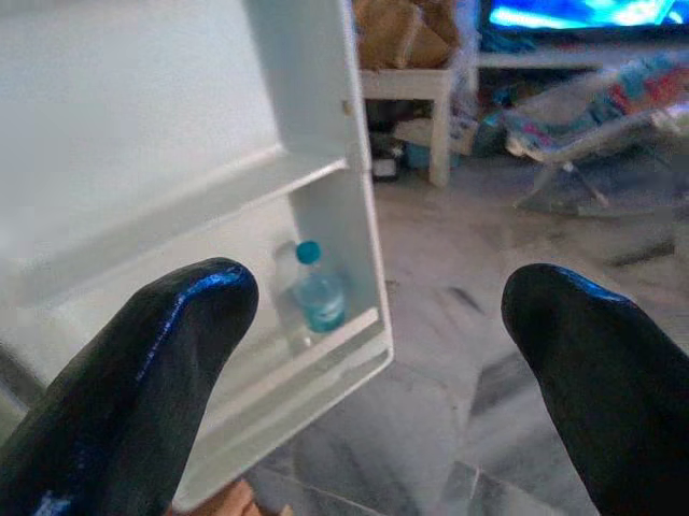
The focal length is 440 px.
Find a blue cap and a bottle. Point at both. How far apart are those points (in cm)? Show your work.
Blue cap: at (307, 249), depth ≈ 55.1 cm
Bottle: at (319, 292), depth ≈ 58.3 cm
Difference in the image plane ≈ 5.8 cm
Depth difference = 58.3 − 55.1 = 3.2 cm
Total distance = √(difference in the image plane² + depth difference²) = √(5.8² + 3.2²) = 6.6 cm
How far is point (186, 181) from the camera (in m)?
0.441
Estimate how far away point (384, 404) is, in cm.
95.6
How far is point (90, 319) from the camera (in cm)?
45.3
